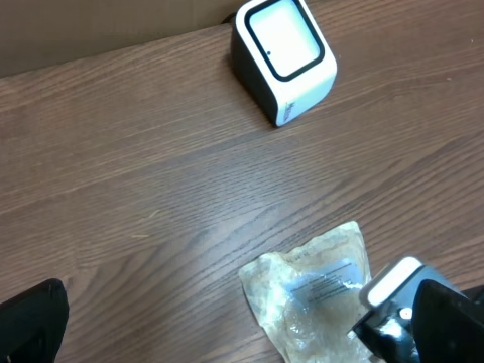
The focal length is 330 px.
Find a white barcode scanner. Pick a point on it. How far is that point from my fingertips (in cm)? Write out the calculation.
Where the fingertips would meet: pixel (232, 298), depth ~ 9.5 cm
White barcode scanner: pixel (284, 62), depth ~ 35.2 cm
Forward = object depth - fingertip depth = 35.2 - 9.5 = 25.7 cm
Right of the fingertips ~ 5.4 cm
Down from the fingertips ~ -16.4 cm
Distance = sqrt(forward**2 + right**2 + down**2) = sqrt(25.7**2 + 5.4**2 + (-16.4)**2) = 31.0 cm
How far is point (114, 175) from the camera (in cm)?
37.2
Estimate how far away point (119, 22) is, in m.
0.388
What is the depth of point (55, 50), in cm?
39.3
